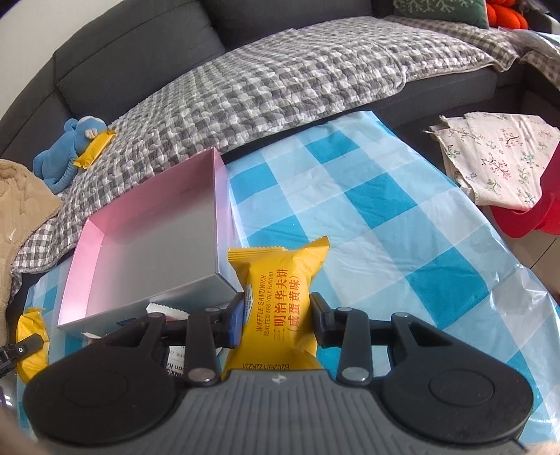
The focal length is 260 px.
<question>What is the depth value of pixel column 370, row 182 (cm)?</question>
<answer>Approximately 25.8 cm</answer>
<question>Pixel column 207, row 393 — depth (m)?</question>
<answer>Approximately 0.050 m</answer>
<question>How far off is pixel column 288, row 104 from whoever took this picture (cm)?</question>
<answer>Approximately 34.6 cm</answer>
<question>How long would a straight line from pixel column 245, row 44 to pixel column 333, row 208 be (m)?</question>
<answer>Approximately 0.731 m</answer>
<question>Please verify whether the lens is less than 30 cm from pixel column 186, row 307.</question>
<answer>Yes</answer>
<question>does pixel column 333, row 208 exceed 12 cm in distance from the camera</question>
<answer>Yes</answer>
